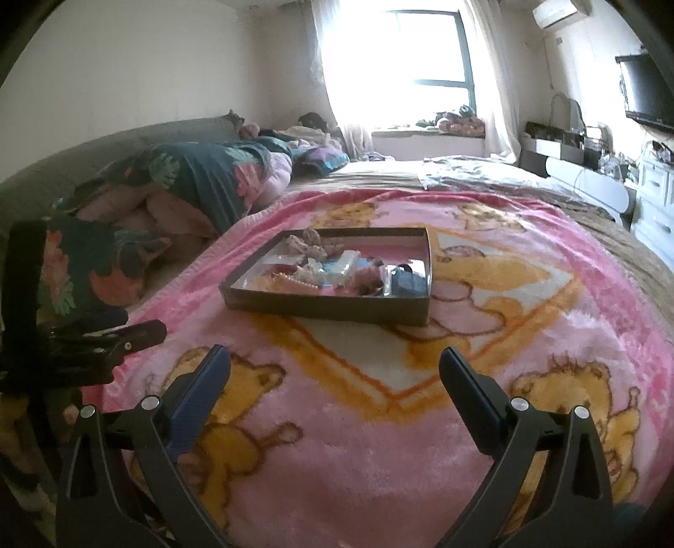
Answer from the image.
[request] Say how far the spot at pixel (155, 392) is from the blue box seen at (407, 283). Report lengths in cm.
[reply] 32.8 cm
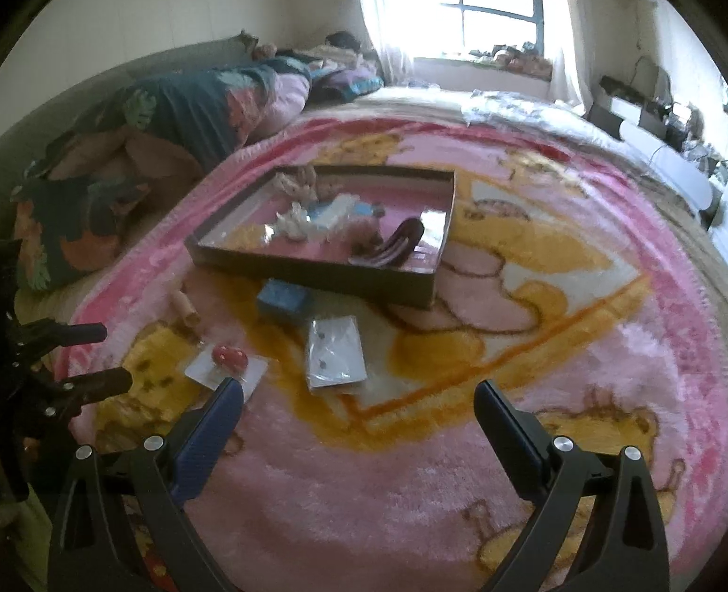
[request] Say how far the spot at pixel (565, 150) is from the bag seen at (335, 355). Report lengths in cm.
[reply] 75.0 cm
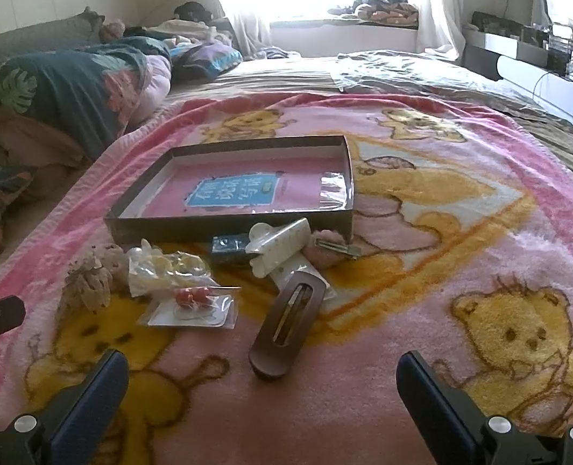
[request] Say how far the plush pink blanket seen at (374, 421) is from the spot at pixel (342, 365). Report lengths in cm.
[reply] 4.9 cm
